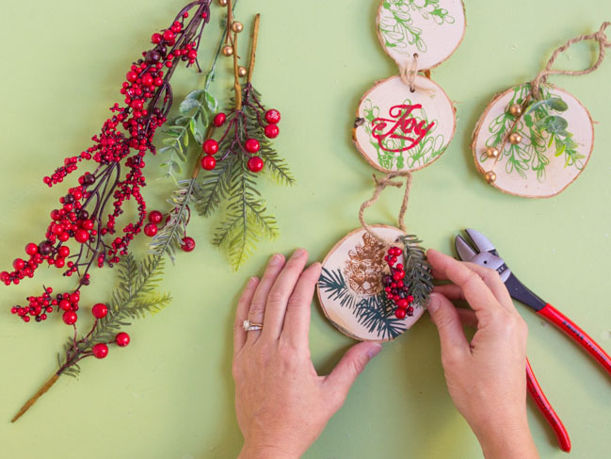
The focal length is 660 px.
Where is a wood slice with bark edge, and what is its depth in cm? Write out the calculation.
Pixel: (555, 162)
Edge pixels: (475, 164), (593, 135)
Span in the image = sqrt((593 - 475)^2 + (164 - 135)^2) = 122 px
Real span: about 9.9 cm
Distance from the camera = focal length * real span / span in the image = 660 * 9.9 / 122 = 53.6 cm
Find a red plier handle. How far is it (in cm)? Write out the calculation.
Pixel: (547, 409)
Edge pixels: (526, 360), (569, 451)
Span in the image = sqrt((569 - 526)^2 + (451 - 360)^2) = 101 px
Real span: about 8.1 cm
Distance from the camera = focal length * real span / span in the image = 660 * 8.1 / 101 = 52.9 cm
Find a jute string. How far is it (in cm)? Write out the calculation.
Pixel: (376, 196)
Edge pixels: (371, 236), (402, 171)
Span in the image = sqrt((402 - 371)^2 + (236 - 171)^2) = 72 px
Real span: about 5.8 cm
Distance from the camera = focal length * real span / span in the image = 660 * 5.8 / 72 = 53.2 cm
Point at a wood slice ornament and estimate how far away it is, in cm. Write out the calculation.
Pixel: (536, 134)
Edge pixels: (500, 188), (607, 23)
Span in the image = sqrt((607 - 500)^2 + (188 - 23)^2) = 197 px
Real span: about 16.1 cm
Distance from the camera = focal length * real span / span in the image = 660 * 16.1 / 197 = 53.9 cm
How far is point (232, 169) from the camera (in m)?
0.53
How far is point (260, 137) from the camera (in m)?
0.53
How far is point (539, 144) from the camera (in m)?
0.53
